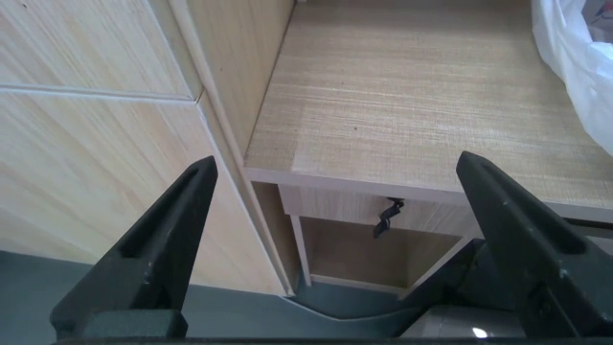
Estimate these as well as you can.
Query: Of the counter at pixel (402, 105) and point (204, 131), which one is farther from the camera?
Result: the counter at pixel (402, 105)
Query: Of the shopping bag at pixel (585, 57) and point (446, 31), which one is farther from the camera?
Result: point (446, 31)
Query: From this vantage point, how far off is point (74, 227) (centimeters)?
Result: 50.5 centimeters
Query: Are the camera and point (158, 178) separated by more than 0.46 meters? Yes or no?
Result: no
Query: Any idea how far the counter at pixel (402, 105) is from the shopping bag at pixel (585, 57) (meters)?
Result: 0.156 meters
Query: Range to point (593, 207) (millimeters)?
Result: 278 millimeters
